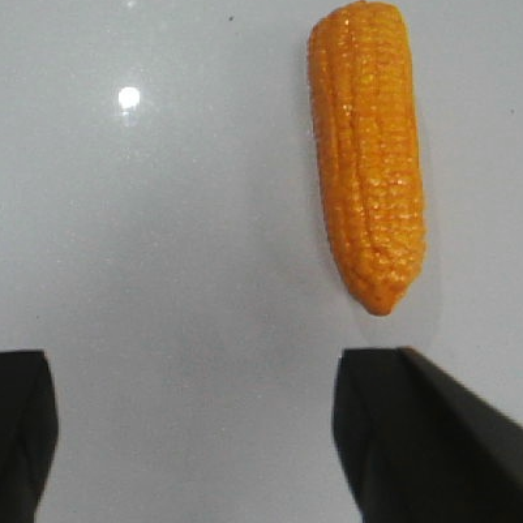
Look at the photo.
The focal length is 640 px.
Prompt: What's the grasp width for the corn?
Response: Looks like 3.9 centimetres.

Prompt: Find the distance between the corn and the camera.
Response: Its depth is about 26.8 centimetres.

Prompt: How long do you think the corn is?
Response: Around 13.3 centimetres, longest side.

